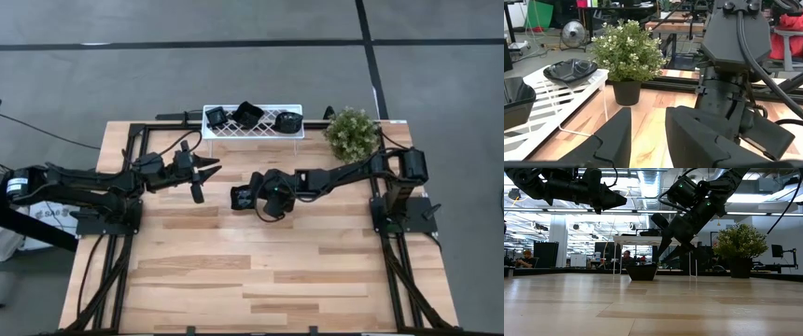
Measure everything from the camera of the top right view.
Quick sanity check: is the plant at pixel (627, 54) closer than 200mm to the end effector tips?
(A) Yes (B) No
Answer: (B)
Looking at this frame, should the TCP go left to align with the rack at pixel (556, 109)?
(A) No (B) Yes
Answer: (B)
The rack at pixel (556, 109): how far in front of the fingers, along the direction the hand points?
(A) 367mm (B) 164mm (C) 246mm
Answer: (B)
